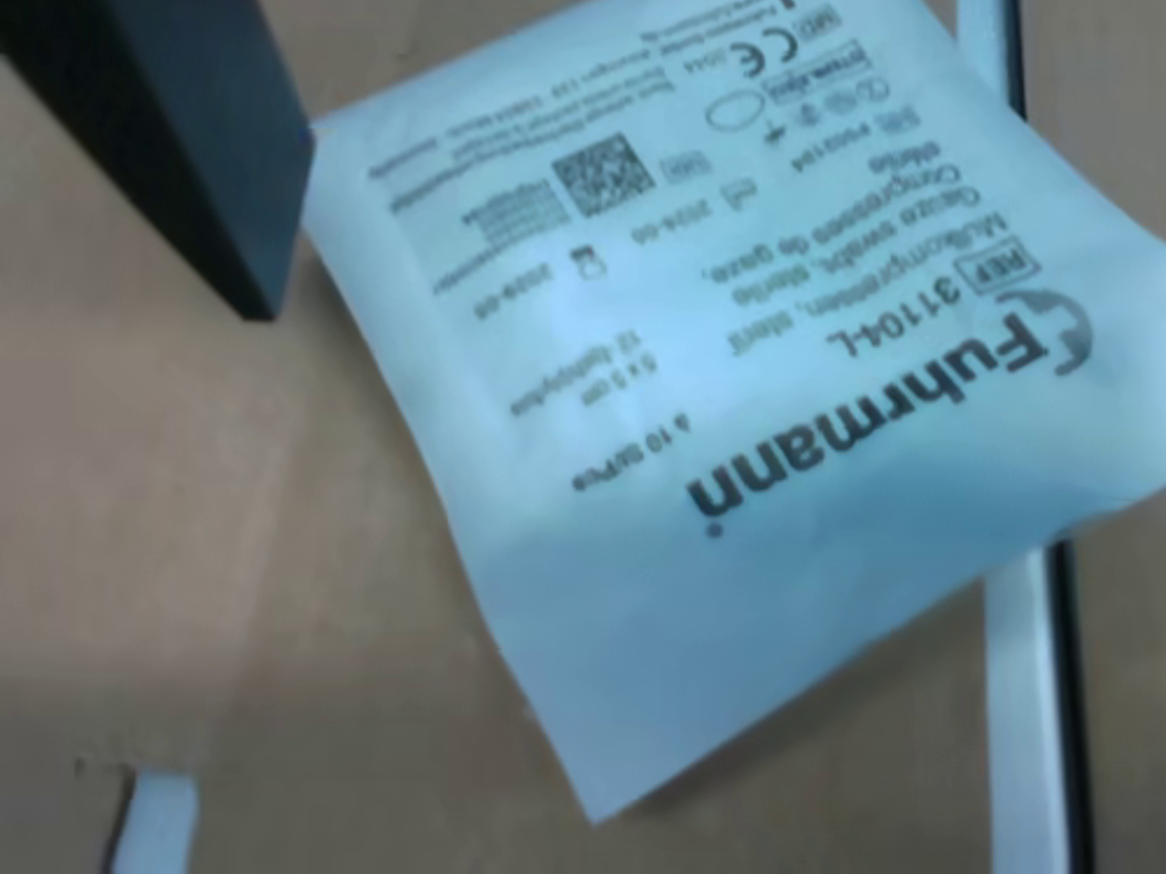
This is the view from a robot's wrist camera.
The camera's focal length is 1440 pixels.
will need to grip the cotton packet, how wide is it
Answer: 71 millimeters
